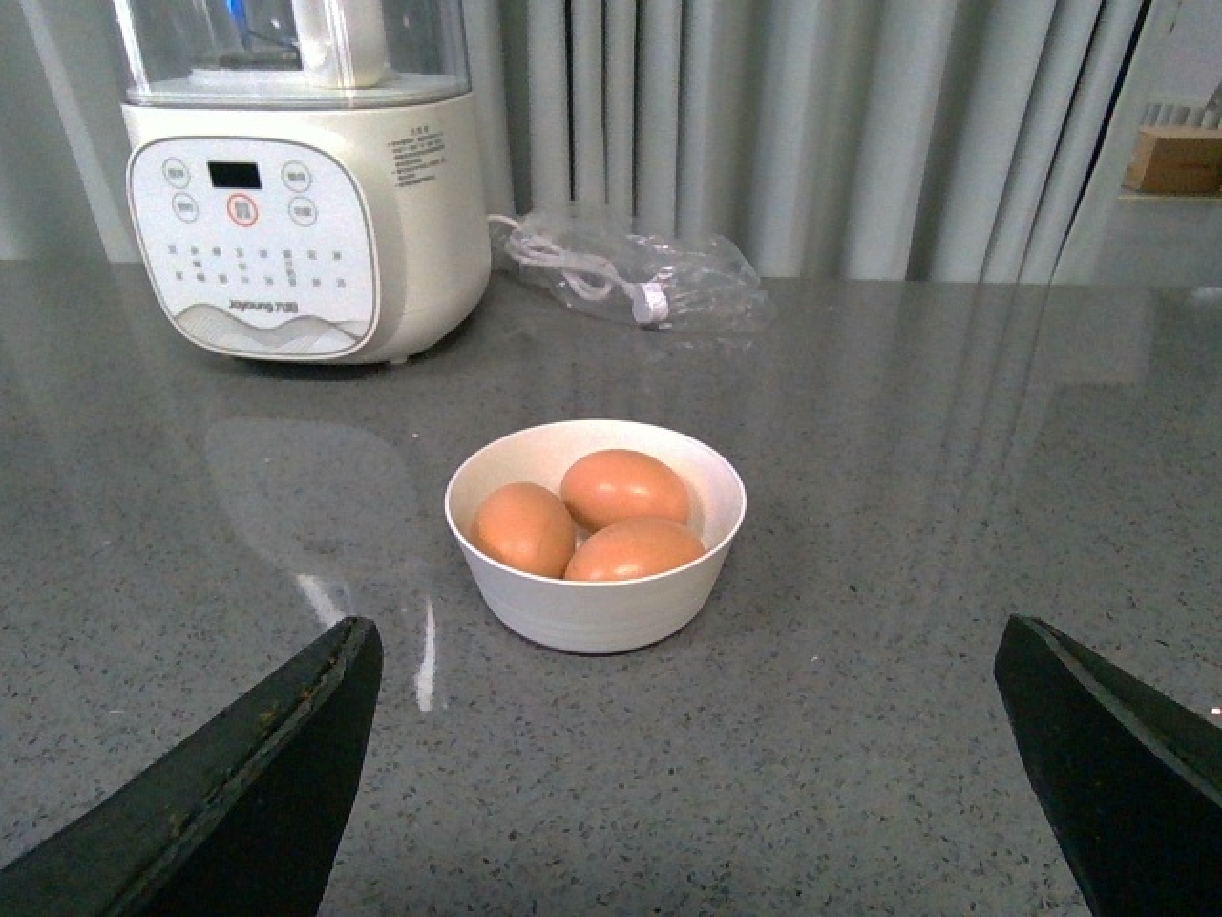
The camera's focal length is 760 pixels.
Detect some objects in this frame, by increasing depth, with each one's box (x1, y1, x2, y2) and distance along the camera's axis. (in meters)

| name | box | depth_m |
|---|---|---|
| white bowl | [445, 420, 747, 653] | 0.267 |
| brown egg | [565, 516, 705, 583] | 0.273 |
| brown egg | [472, 481, 577, 579] | 0.288 |
| brown egg | [559, 449, 689, 533] | 0.322 |
| white soymilk maker | [113, 0, 491, 363] | 0.419 |
| white power cord | [489, 214, 670, 325] | 0.624 |
| clear plastic bag | [491, 203, 773, 334] | 0.629 |
| light gray curtain | [0, 0, 1176, 283] | 0.663 |

